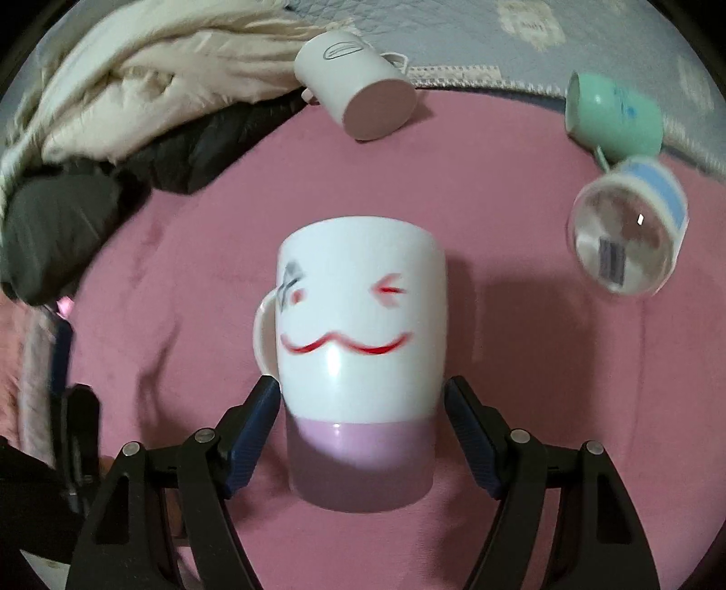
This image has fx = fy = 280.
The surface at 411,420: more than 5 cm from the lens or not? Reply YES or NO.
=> YES
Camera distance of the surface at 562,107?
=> 19.8 cm
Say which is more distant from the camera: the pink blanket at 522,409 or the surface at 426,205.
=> The surface at 426,205
